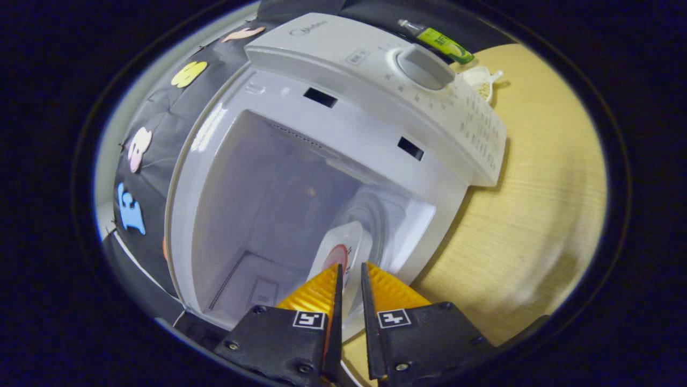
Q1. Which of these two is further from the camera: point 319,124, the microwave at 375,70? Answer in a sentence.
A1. Point 319,124 is further.

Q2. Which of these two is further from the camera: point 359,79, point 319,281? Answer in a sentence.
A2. Point 319,281 is further.

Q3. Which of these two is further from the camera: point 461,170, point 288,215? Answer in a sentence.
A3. Point 288,215 is further.

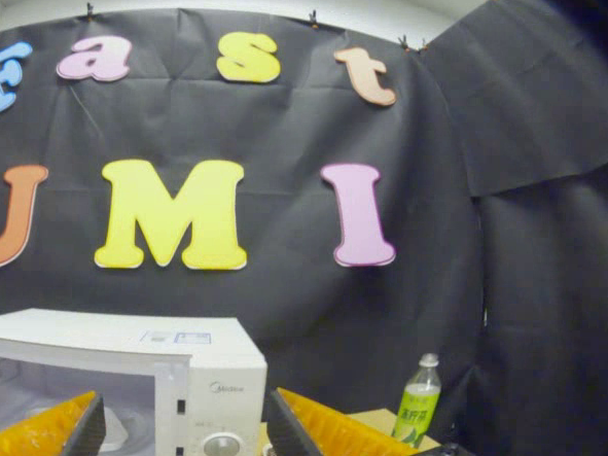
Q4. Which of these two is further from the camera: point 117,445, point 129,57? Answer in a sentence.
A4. Point 129,57 is further.

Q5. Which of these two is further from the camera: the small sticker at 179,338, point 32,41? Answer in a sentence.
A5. Point 32,41 is further.

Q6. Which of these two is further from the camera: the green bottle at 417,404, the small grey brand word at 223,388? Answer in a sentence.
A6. The green bottle is further.

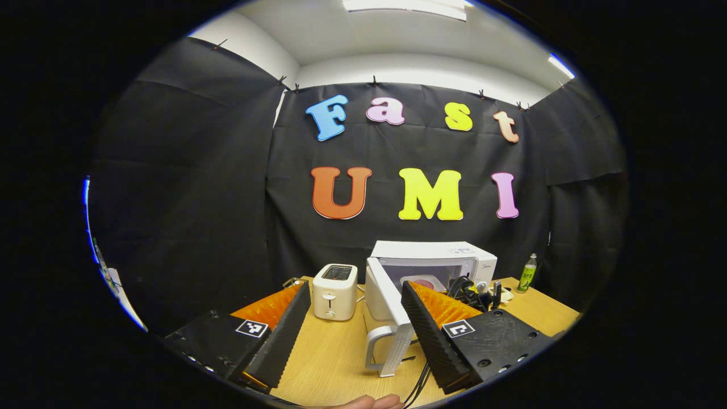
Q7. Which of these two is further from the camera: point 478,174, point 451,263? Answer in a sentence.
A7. Point 478,174 is further.

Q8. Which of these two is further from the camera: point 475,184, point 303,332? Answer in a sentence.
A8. Point 475,184 is further.

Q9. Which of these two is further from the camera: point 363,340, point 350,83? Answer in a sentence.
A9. Point 350,83 is further.

